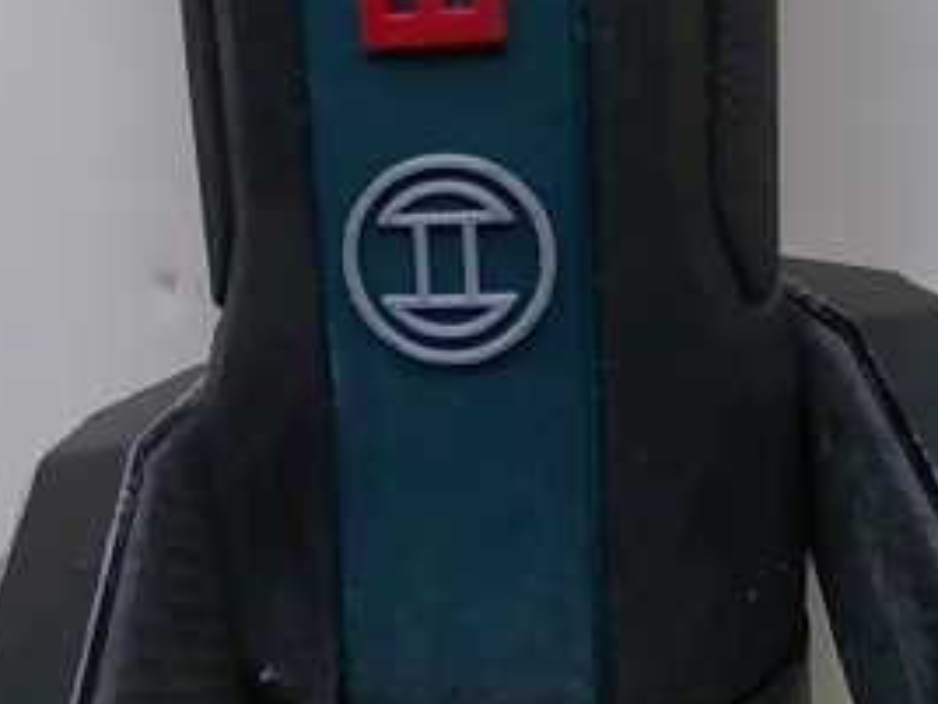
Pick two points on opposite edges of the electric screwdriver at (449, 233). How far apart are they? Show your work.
Actual size ≈ 3.3 cm
Edge pixels: (213, 241), (776, 222)
Size in pixels = √((776 − 213)² + (241 − 222)²) = 563 px
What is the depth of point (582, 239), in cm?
7.3
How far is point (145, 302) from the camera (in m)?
0.106
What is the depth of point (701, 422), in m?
0.076
